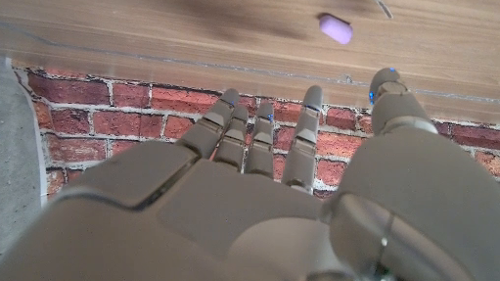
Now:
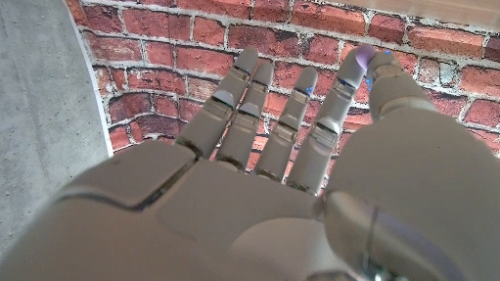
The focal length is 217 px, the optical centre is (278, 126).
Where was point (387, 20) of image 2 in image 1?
[340, 112]
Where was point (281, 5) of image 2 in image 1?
[249, 103]
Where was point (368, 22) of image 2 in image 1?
[325, 114]
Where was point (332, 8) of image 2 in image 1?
[293, 104]
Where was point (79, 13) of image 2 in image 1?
[46, 117]
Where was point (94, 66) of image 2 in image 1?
[48, 168]
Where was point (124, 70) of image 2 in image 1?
[83, 170]
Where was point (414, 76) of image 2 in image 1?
hidden
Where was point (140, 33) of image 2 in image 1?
[108, 133]
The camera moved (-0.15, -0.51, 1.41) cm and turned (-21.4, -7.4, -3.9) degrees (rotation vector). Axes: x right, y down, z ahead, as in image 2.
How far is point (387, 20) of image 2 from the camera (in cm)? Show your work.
In image 1: (340, 112)
Lens distortion: small, but non-square pixels can throw off triangulation
Depth by eye: about 51.5 cm
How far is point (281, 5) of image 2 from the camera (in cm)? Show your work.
In image 1: (249, 103)
Lens distortion: small, but non-square pixels can throw off triangulation
Depth by eye: about 52.8 cm
